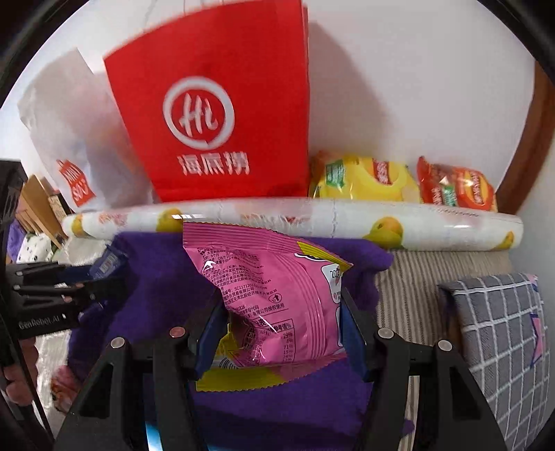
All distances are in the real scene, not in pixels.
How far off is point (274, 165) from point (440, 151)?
30.6cm

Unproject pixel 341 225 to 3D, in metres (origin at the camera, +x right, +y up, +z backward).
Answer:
(0.061, 0.011, -0.215)

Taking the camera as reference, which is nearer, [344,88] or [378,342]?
[378,342]

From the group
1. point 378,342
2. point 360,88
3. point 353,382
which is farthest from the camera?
point 360,88

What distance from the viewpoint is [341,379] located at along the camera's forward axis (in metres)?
0.149

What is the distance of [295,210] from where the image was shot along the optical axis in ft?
0.720

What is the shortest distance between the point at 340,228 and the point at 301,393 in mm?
166

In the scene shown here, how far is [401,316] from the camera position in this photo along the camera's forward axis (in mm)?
194

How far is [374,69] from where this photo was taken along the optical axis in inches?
8.23

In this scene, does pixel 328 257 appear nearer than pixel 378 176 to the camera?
Yes

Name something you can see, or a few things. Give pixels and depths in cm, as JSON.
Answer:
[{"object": "crinkled pink foil snack packet", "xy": [278, 295], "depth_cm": 8.6}, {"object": "shiny duck-printed roll", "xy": [295, 219], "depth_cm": 21.8}, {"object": "white wall", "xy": [416, 87], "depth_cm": 21.2}]

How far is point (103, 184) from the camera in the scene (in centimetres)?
23.5

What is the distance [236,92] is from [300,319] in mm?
193

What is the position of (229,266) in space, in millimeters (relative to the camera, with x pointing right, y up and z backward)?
(-25, -14, -98)

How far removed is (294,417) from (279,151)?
0.258m

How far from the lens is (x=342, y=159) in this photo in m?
0.285

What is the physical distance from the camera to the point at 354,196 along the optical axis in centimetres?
25.9

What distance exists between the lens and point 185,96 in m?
0.166
